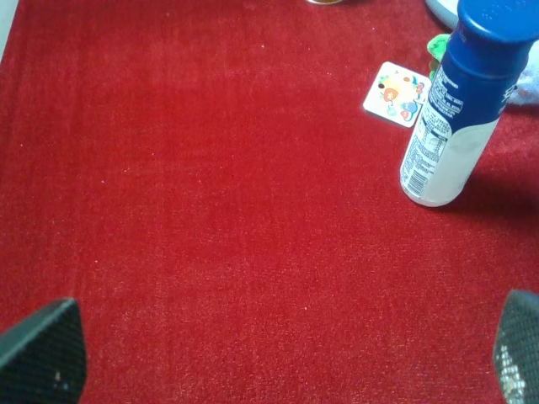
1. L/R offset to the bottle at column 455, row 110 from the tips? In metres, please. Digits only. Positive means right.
0.112
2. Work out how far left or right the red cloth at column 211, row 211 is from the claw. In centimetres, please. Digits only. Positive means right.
-5.3
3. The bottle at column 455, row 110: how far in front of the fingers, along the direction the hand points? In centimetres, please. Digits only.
21.8
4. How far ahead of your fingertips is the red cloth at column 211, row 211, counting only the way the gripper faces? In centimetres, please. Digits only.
28.1
